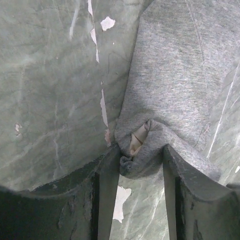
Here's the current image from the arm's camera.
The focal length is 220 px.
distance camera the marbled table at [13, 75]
About 109 mm
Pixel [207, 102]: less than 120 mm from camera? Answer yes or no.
No
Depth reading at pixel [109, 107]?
About 141 mm
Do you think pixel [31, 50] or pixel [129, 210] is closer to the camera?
Pixel [31, 50]
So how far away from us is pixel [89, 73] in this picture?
About 127 mm
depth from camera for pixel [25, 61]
About 110 mm
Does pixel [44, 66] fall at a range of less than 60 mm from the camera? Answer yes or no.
No
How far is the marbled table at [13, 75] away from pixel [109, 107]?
About 55 mm
